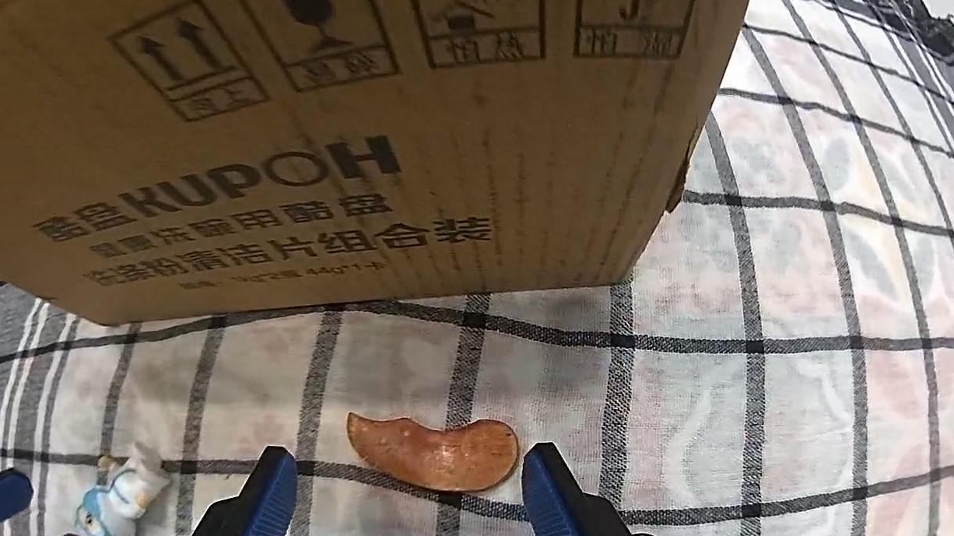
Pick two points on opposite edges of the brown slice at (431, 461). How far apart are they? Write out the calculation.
Actual size ≈ 1.9 cm
Edge pixels: (430, 490), (433, 429)
Size in the image = sqrt((433 - 430)^2 + (490 - 429)^2) = 61 px
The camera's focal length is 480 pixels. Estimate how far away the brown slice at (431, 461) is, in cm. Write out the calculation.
Depth = focal length * actual size / size in the image = 480 * 1.9 / 61 = 15.0 cm
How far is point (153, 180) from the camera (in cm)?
8.8
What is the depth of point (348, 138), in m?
0.081
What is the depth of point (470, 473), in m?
0.138
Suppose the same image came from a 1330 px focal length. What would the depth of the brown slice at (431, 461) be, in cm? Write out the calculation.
Depth = focal length * actual size / size in the image = 1330 * 1.9 / 61 = 41.4 cm
